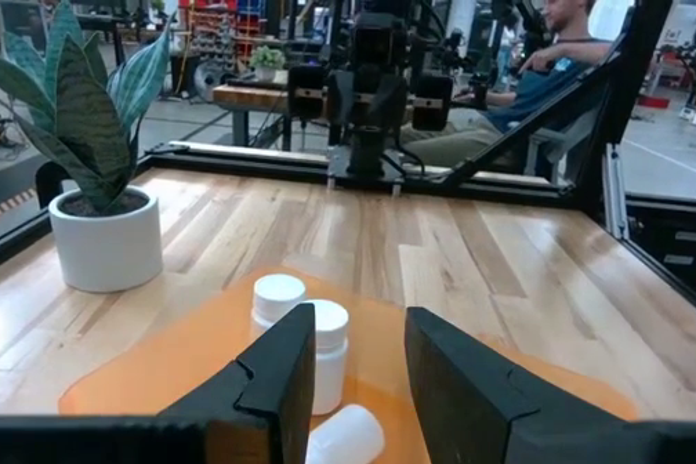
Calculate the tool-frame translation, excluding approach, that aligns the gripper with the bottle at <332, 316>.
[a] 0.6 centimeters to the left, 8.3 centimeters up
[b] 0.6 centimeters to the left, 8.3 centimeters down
[b] 0.6 centimeters to the left, 8.3 centimeters down
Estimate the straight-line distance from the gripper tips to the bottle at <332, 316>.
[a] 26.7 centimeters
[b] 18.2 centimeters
[b] 18.2 centimeters
